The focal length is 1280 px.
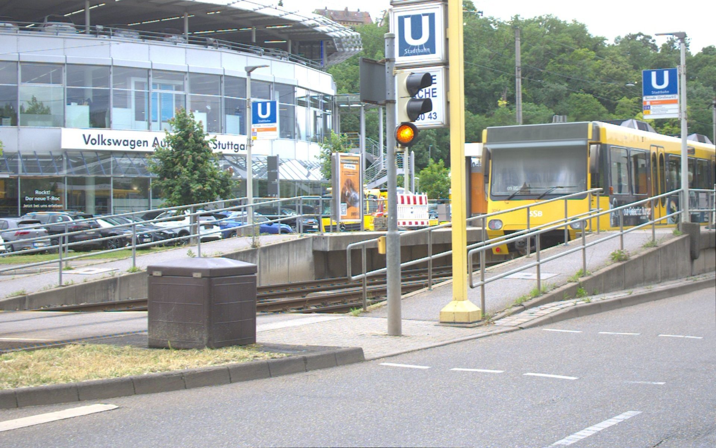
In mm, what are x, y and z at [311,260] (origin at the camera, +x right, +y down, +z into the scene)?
(-1004, 937, 29140)

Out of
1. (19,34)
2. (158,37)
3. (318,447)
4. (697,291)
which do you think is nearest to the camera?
(318,447)

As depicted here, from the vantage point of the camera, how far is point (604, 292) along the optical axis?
19822 mm

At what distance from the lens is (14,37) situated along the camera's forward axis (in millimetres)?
62001

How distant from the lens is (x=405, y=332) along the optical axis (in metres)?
14.3

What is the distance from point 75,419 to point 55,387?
2.09 feet

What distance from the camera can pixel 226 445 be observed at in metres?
7.81

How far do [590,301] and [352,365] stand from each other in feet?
24.8

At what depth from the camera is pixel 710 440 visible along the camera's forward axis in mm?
8356

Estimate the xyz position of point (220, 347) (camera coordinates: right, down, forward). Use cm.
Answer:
(-125, 117, 1178)

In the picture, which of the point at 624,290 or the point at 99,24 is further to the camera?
the point at 99,24

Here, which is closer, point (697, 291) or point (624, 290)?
point (624, 290)

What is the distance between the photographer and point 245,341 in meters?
12.0

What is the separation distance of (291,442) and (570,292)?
11111mm

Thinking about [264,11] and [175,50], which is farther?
[264,11]

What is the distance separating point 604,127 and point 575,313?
490 inches

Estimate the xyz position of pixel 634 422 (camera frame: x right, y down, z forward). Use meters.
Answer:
(1.95, 1.40, 8.90)

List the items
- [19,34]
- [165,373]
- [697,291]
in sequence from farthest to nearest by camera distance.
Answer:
1. [19,34]
2. [697,291]
3. [165,373]

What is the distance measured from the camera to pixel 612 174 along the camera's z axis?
1131 inches

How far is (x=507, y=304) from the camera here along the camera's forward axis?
57.4ft

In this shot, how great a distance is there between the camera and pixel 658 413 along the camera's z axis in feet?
30.6

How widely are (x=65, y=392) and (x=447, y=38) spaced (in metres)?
8.09

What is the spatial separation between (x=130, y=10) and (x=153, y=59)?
8610mm
